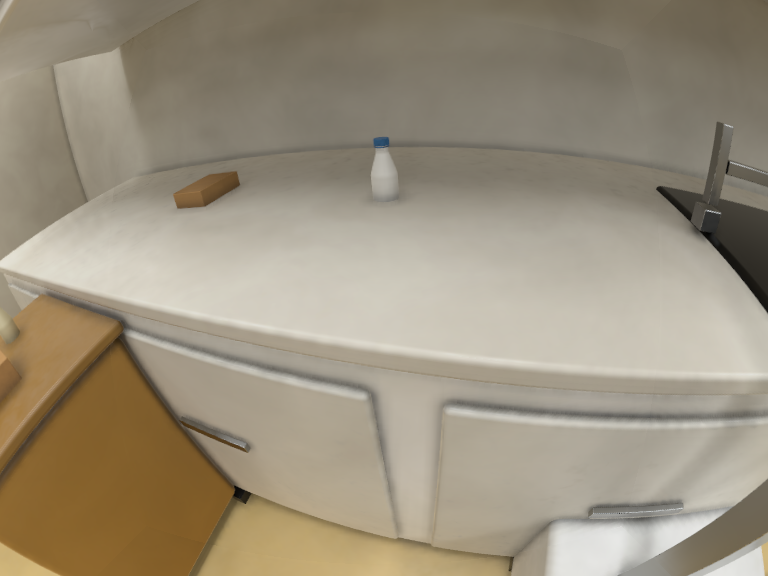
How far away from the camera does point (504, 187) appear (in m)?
0.802

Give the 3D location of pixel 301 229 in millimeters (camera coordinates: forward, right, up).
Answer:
(683, -165, 117)

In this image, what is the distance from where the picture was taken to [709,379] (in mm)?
280

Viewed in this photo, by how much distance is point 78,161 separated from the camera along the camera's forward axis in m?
1.855

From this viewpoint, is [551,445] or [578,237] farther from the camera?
[578,237]

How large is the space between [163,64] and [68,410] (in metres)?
1.690

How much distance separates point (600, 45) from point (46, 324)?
187.5cm

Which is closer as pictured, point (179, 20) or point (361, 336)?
point (361, 336)

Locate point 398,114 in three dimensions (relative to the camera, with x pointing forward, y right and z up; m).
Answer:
(1.220, 0.055, 0.656)

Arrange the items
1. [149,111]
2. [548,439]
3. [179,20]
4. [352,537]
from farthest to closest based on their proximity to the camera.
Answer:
[149,111]
[179,20]
[352,537]
[548,439]

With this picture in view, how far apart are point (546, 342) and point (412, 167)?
75.9cm

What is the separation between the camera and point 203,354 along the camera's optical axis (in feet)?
1.786

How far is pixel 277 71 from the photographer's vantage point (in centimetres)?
122.4

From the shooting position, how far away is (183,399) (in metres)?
0.686

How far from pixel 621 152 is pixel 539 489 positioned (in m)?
1.179

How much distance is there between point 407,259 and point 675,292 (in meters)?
0.434

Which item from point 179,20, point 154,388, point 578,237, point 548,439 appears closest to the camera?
point 548,439

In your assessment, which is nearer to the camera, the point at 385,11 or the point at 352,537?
the point at 352,537

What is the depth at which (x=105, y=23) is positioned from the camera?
2.673ft

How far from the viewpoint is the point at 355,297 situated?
18.65 inches

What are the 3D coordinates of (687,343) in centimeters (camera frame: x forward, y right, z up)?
(32.5, 38.4, -7.0)

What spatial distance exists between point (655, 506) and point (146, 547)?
119.6 cm

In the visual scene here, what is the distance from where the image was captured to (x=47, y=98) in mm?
1464
